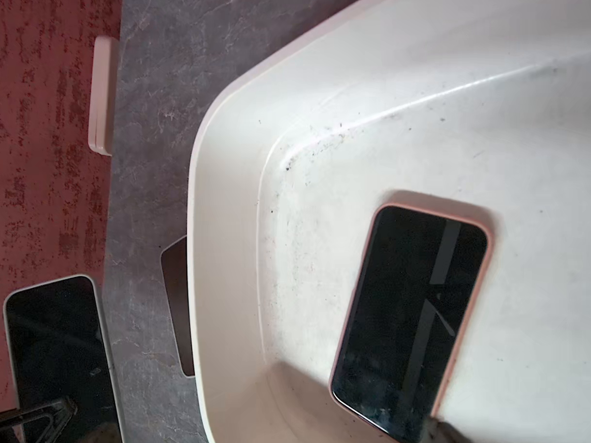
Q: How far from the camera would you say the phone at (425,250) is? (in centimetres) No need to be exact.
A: 22 cm
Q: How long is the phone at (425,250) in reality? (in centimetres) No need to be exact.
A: 15 cm
